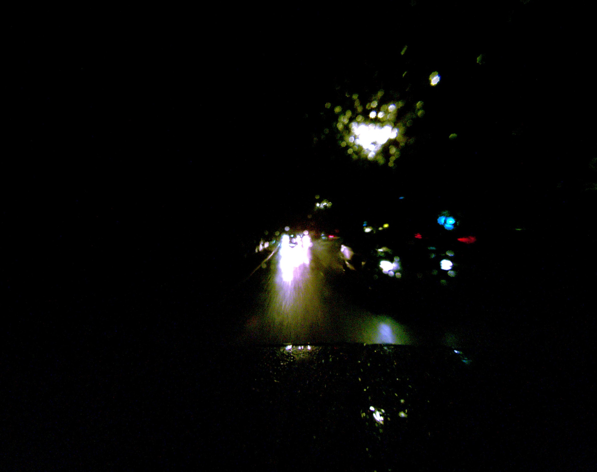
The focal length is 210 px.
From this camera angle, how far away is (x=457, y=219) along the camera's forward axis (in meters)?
22.6

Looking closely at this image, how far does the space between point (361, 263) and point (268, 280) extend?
3547mm

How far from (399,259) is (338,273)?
342cm

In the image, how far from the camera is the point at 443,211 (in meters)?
23.2

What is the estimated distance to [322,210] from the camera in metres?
53.9

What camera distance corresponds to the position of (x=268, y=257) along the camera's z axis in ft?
49.2

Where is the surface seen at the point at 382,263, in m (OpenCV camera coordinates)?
(2.22, 0.66, 5.63)

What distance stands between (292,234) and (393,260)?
27.2 meters

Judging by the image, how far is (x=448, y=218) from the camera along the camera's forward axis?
22969 millimetres

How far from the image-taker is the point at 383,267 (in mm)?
5718

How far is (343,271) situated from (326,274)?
0.84 m

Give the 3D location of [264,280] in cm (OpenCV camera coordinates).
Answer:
(-132, 158, 785)

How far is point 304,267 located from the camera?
10653mm

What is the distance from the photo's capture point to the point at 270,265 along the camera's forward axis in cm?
1174

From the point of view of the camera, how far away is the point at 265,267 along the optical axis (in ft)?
36.6

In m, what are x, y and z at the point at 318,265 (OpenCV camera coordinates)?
(0.99, 1.45, 11.13)

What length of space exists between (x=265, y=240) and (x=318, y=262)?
11.4 metres
